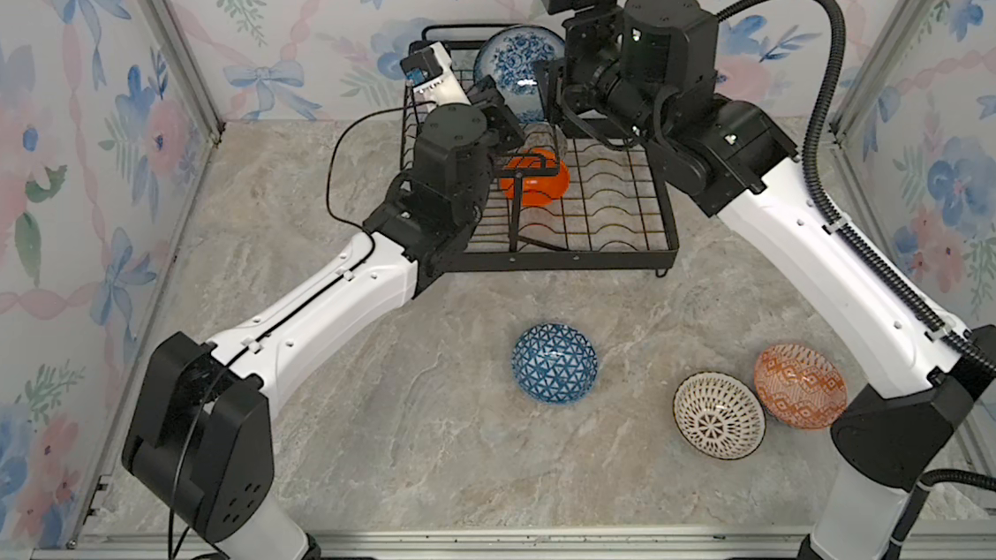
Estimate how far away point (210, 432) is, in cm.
43.5
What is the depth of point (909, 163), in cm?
107.7
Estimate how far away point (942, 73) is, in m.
1.006
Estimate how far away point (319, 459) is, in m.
0.854
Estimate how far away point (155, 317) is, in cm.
103.8
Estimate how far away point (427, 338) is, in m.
0.961
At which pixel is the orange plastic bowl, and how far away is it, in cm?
(538, 191), 108.4 cm
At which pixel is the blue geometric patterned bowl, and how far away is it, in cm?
(556, 364), 92.2 cm
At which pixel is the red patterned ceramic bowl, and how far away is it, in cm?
(797, 386), 90.2 cm
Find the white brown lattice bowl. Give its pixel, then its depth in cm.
(721, 416), 87.2 cm
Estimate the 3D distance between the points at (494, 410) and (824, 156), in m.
0.751
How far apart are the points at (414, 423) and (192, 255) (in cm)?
45.8
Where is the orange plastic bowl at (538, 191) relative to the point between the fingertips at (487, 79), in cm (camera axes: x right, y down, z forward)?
8.1, 13.1, 30.4
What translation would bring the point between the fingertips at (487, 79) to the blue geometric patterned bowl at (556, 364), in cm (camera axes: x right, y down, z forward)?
9.6, 37.4, 14.2
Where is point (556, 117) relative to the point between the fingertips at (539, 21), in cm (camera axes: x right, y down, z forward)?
1.7, 10.1, -1.7
